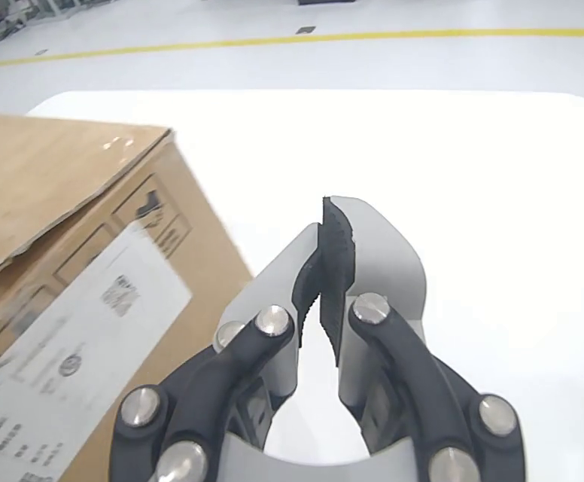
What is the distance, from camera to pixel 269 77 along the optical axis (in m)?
1.989

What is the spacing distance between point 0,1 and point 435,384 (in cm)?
567.4

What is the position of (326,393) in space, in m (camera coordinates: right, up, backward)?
(0.023, -0.108, -0.257)

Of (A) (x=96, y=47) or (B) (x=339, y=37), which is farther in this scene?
(A) (x=96, y=47)

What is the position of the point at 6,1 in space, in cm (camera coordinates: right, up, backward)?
(-317.4, 264.0, -393.9)

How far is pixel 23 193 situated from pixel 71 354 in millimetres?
87

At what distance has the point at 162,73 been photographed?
236.8 cm

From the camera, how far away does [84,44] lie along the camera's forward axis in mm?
3201

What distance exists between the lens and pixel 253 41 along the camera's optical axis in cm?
238.1

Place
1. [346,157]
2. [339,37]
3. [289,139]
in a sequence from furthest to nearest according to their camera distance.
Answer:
[339,37], [289,139], [346,157]

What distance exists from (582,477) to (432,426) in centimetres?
21.1

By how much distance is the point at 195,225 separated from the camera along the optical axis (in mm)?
245

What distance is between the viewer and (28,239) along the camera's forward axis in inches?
6.44

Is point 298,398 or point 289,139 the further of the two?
point 289,139

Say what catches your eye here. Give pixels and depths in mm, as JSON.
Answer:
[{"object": "label", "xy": [58, 362], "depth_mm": 182}]

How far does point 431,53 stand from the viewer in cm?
176.8

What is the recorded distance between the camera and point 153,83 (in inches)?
90.04

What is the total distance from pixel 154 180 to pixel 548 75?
1.845m
